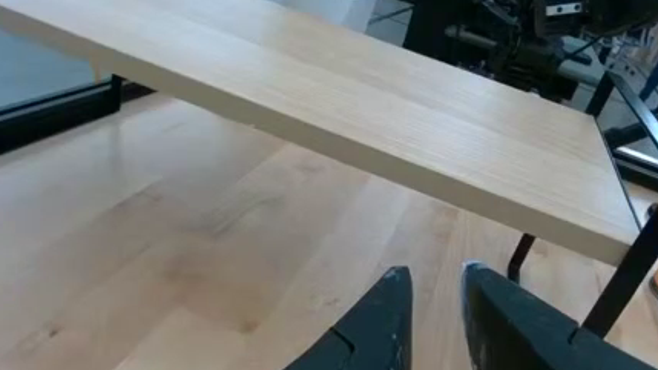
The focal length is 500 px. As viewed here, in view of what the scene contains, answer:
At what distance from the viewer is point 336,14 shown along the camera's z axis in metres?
0.585

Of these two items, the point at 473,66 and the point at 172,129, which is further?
the point at 473,66

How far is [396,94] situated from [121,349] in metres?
0.197

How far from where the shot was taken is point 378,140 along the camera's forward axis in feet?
0.682

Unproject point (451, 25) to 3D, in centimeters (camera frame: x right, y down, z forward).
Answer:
(25.7, -33.3, 101.8)

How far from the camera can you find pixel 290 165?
1.583 feet

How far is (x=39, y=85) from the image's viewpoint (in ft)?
1.513

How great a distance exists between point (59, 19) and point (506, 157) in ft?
0.708

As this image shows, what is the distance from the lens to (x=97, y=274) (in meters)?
0.312

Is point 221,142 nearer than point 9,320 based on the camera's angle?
No

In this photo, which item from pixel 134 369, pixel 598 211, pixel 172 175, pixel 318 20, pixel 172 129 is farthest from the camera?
pixel 172 129

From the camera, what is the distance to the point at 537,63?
69.4 centimetres

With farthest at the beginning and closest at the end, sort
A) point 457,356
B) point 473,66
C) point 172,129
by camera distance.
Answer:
point 473,66 > point 172,129 > point 457,356

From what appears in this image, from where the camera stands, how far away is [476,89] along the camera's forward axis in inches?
12.72

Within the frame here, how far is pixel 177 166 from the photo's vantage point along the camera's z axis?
43.7 cm

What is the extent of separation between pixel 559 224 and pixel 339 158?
3.61 inches

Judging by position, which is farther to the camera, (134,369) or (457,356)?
(457,356)

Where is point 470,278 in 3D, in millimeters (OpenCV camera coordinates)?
(28, 19, 96)

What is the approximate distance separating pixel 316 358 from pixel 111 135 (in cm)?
43.6

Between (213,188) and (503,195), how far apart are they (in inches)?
11.06

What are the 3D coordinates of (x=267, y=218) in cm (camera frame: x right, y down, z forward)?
(-4.7, 2.7, 39.8)

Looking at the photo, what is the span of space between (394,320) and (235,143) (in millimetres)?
433

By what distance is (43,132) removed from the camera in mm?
439
